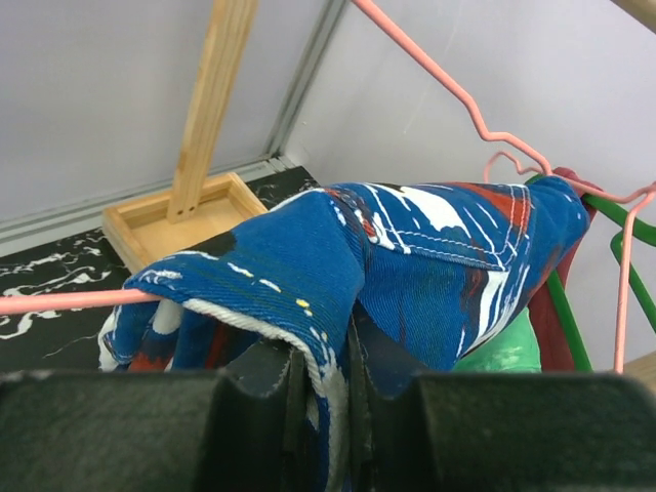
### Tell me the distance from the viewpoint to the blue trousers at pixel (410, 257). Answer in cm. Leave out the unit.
14.5

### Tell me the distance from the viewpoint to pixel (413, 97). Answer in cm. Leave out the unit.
67.9

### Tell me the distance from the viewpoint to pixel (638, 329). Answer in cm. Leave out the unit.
59.0

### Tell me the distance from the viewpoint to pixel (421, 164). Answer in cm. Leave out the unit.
71.8

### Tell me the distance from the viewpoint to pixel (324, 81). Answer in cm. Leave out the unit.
78.5

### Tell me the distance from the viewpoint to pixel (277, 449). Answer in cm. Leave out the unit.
6.1

